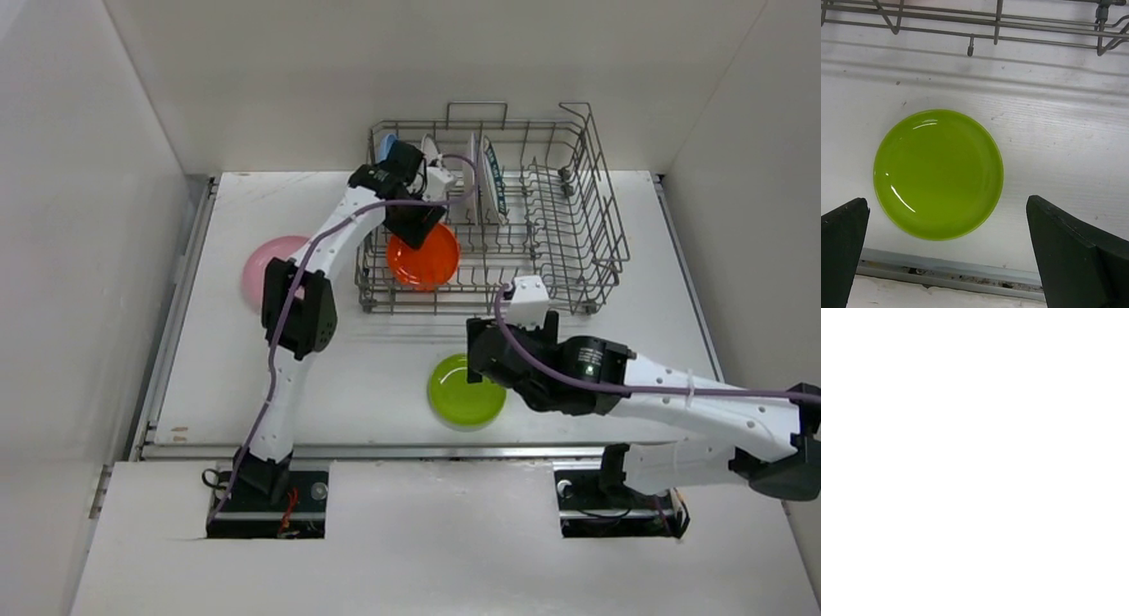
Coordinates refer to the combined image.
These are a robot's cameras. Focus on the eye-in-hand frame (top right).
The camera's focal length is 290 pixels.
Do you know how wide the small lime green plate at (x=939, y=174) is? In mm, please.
Around 152 mm, I'd say.

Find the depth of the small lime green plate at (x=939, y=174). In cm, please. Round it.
Around 34 cm.

